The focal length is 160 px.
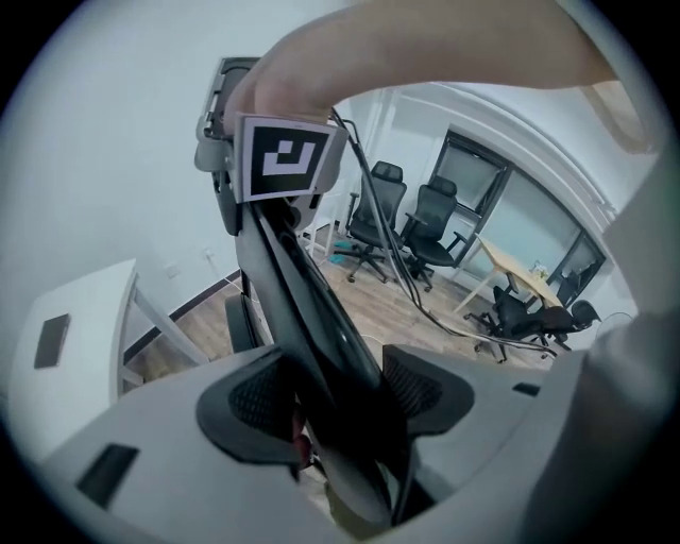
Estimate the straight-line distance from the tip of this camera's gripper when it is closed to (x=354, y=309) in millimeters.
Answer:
1280

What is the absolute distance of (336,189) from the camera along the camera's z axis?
51.05 inches

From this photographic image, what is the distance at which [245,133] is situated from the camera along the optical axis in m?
0.069

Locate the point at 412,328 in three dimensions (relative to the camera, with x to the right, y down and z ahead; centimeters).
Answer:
(65.5, 53.3, 131.8)

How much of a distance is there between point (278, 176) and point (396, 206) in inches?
72.86

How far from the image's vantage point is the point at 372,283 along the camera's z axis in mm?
1676

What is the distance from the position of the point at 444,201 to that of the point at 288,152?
210.4cm

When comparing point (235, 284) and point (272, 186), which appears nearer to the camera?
point (272, 186)

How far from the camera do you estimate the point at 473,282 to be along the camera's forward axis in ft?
6.843

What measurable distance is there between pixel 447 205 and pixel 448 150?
910 millimetres

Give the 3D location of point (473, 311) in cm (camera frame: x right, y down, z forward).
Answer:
(172.2, 54.6, 168.1)

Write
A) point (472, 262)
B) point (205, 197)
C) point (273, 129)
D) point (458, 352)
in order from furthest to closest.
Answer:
point (472, 262) → point (458, 352) → point (205, 197) → point (273, 129)

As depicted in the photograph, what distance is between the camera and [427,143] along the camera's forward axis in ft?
4.840

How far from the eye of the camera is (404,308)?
1492 millimetres

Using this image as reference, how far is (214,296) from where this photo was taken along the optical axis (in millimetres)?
1080

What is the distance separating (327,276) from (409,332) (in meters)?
0.928

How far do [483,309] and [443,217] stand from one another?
1.430 meters

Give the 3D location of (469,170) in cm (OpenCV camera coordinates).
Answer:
(180.2, -138.8, 165.7)

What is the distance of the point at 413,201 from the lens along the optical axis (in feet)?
6.213

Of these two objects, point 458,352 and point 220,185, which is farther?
point 458,352

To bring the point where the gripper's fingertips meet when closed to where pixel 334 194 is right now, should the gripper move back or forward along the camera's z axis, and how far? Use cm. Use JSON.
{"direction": "forward", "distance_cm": 121.2}

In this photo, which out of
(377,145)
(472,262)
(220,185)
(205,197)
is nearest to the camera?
(220,185)

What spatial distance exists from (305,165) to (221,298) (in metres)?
1.373

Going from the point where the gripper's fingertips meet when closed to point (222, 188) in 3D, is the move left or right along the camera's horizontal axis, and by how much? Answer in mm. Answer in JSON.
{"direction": "left", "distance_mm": 128}

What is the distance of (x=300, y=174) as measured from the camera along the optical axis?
0.402ft

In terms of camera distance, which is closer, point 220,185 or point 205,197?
point 220,185

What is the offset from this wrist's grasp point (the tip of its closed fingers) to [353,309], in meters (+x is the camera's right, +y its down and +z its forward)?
(0.107, 0.292, 1.239)
